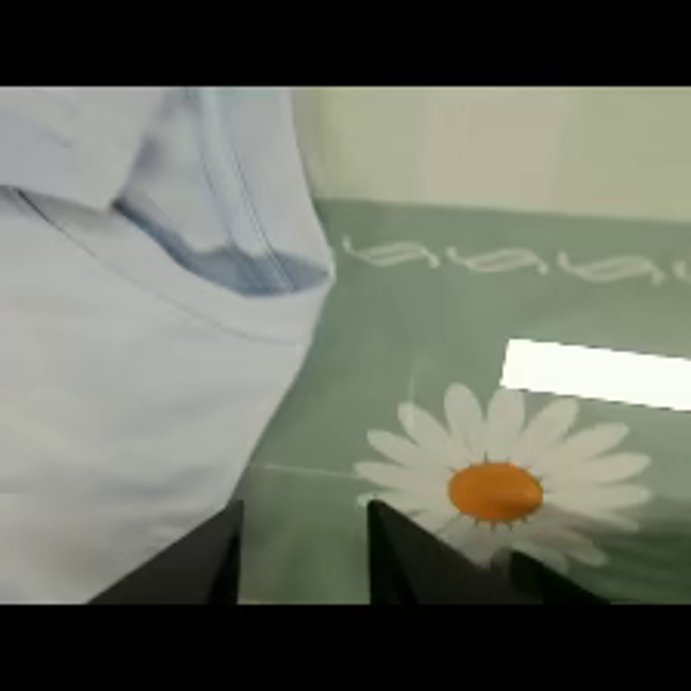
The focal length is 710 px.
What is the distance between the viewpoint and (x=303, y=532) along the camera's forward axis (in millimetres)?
349

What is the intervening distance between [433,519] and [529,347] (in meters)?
0.098

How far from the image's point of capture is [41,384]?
0.330 metres

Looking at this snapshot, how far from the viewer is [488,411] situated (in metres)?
0.273

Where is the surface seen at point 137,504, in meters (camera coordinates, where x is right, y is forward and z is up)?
(-0.084, 0.366, -0.062)

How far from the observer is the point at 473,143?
0.732ft

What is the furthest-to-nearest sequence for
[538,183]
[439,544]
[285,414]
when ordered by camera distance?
[285,414] > [538,183] > [439,544]

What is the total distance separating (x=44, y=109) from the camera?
240 millimetres

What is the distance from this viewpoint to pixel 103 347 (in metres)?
0.308

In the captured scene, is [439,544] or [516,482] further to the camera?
[516,482]

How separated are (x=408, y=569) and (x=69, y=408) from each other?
0.227m

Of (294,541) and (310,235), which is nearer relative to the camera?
(310,235)

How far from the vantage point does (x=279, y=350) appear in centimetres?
28.4

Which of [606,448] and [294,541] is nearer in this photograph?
[606,448]

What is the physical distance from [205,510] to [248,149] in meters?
0.188

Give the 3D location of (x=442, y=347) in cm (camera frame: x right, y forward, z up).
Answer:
(5.4, 26.5, 1.4)

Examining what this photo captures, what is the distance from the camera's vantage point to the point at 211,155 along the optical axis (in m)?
0.241

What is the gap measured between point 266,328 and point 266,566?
0.151 m

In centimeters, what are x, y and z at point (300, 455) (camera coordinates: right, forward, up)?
(0.0, 31.6, -3.2)

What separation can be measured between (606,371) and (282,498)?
0.156 m

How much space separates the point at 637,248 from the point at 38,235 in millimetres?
216

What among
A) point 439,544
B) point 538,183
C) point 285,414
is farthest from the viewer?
point 285,414

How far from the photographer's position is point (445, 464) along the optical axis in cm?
29.3
